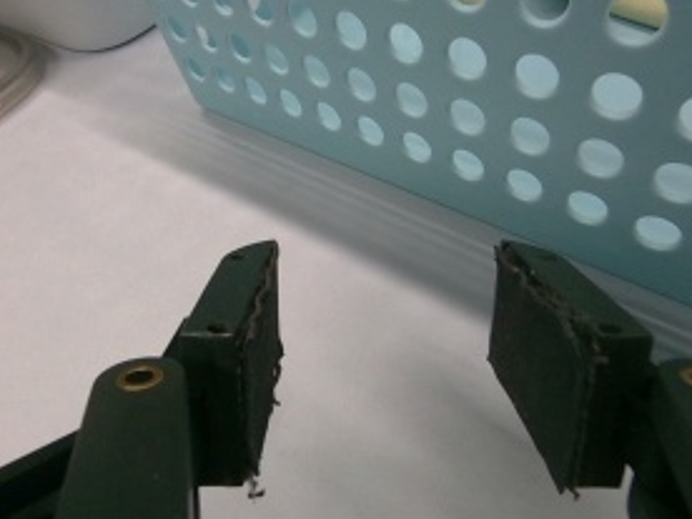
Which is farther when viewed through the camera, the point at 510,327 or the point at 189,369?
the point at 510,327

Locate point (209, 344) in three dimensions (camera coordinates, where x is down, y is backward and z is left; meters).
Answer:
(0.011, -0.070, 0.018)

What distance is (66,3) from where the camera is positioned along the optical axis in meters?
0.226

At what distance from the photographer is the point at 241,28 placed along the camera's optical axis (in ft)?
0.494

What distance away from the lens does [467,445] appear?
0.385 ft

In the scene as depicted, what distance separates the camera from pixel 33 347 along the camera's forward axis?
15.2 centimetres

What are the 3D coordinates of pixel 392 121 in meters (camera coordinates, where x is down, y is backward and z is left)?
(-0.036, -0.141, -0.012)

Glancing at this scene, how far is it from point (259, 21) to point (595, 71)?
8.7cm

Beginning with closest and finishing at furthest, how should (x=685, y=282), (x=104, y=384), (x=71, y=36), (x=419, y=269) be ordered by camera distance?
(x=104, y=384)
(x=685, y=282)
(x=419, y=269)
(x=71, y=36)

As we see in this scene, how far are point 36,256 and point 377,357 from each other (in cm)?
11.7

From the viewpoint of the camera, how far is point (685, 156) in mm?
98

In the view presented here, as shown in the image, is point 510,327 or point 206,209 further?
point 206,209

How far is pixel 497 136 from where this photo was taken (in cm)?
12.2

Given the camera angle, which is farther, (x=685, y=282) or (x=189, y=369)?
(x=685, y=282)

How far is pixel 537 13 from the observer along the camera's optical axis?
0.318 ft

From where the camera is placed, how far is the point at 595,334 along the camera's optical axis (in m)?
0.068

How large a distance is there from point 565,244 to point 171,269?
0.359 ft

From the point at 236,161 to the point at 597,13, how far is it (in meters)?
0.126

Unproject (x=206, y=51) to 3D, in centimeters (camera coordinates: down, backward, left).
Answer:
(-6.6, -17.1, 4.4)

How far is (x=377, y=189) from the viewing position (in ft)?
0.546

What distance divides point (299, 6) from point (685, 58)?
84 mm

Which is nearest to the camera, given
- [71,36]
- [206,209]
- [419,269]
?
[419,269]

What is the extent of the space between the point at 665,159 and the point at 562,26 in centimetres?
3.2
